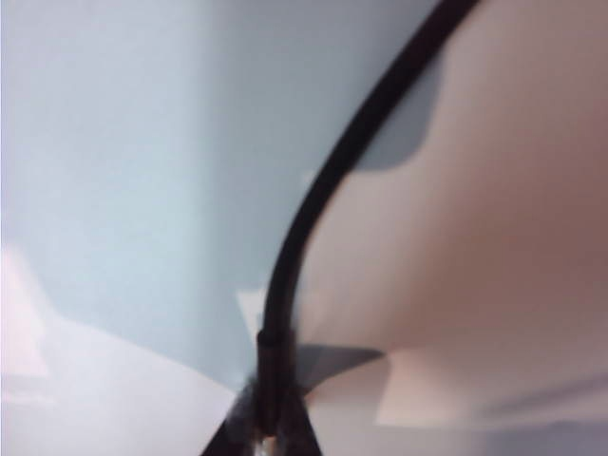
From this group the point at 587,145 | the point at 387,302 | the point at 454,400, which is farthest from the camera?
the point at 454,400

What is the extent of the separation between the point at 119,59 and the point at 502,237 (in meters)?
0.070

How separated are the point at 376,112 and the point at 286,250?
3.2 cm

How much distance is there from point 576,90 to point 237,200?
0.182 ft

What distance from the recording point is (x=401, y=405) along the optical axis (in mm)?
114

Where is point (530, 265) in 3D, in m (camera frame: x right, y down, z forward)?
(0.042, 0.007, 0.083)

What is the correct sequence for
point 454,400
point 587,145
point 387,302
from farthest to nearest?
point 454,400 > point 387,302 > point 587,145

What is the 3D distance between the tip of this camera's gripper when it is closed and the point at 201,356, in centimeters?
1.9

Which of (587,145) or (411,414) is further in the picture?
(411,414)

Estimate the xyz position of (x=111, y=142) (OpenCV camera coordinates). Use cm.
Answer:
(-3.2, -1.4, 7.1)

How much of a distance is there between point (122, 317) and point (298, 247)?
0.148 feet

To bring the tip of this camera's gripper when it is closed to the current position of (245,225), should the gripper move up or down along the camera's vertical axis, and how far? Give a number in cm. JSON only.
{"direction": "up", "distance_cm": 3.7}

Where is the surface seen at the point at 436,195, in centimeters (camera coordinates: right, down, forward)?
(2.2, -0.5, 7.4)

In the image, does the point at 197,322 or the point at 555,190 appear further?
the point at 197,322

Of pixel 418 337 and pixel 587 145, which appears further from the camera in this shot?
pixel 418 337

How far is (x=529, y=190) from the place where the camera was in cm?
7.3

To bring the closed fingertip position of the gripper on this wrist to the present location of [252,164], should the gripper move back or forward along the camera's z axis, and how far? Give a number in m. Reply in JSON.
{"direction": "back", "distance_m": 0.024}

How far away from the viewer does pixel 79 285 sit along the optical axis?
0.091m

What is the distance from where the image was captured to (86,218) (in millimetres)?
80

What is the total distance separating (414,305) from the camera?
91 millimetres

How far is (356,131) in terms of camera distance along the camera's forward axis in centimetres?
6.8

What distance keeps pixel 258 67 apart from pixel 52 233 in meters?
0.052

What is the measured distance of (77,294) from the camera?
0.093 metres

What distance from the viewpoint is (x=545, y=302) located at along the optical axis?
0.292 ft

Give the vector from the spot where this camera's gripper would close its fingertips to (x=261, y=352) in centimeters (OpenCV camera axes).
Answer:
(-0.2, -0.9, 0.2)

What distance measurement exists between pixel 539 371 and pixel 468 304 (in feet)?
0.101

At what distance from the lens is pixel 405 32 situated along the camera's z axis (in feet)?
0.193
